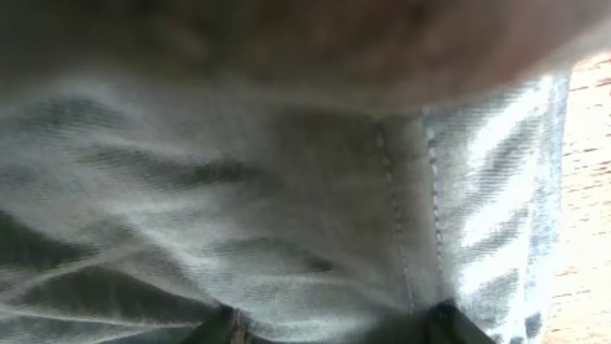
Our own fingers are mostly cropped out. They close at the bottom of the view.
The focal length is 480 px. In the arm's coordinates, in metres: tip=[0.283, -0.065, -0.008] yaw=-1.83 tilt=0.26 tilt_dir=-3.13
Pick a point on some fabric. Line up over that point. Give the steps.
Fabric: pixel (125, 205)
Spot straight below the gripper: (334, 329)
Gap right in the picture ≈ -0.032 m
Gap up in the picture ≈ 0.037 m
Picture right, in the arm's axes = (cos(yaw), sin(yaw)) = (cos(-1.83), sin(-1.83)) = (-0.256, -0.967)
Picture up, in the arm's axes = (-sin(yaw), cos(yaw)) = (0.967, -0.256)
Move = gap right × picture right + gap up × picture up = -0.032 × (-0.256, -0.967) + 0.037 × (0.967, -0.256) = (0.044, 0.021) m
Goal = tip + move = (0.283, -0.065) + (0.044, 0.021) = (0.327, -0.044) m
Length of the move = √(0.044² + 0.021²) = 0.049 m
Lined up to begin with (within 0.02 m)? 0.049 ≥ 0.02, so no
